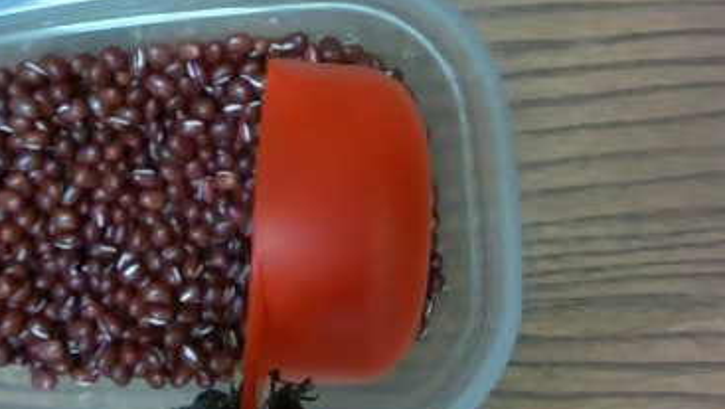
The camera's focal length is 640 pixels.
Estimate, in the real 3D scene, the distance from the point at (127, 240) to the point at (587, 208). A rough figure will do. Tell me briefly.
About 149 mm apart.
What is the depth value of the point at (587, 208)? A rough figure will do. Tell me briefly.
Roughly 226 mm from the viewpoint.
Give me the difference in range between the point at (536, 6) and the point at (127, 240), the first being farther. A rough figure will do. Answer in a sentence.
Depth difference is 48 mm.
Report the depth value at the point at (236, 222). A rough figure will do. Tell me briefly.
Estimated at 172 mm.
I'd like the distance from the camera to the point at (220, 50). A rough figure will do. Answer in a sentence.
It's roughly 161 mm from the lens.
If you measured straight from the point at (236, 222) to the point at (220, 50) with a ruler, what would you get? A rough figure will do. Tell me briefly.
Roughly 46 mm in a straight line.
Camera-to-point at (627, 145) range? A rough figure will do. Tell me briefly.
Somewhere near 226 mm.
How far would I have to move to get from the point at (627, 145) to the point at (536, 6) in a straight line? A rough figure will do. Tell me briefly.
Approximately 54 mm.
